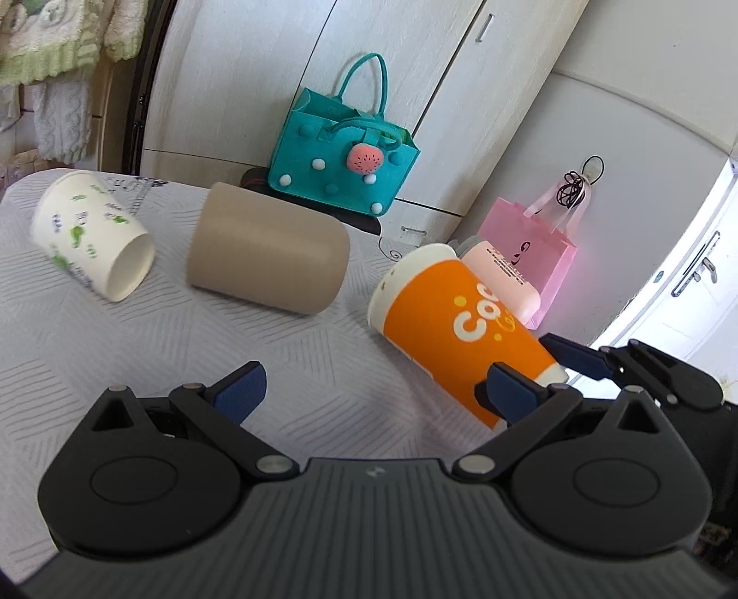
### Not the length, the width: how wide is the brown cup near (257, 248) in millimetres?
Something like 72 mm.

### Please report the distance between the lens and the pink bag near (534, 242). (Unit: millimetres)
Approximately 827 mm.

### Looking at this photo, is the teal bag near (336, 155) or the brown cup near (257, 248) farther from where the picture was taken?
The teal bag is farther.

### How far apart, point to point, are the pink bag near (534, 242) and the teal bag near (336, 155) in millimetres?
It comes to 544 mm.

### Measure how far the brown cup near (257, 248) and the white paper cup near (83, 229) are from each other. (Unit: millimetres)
I get 117 mm.

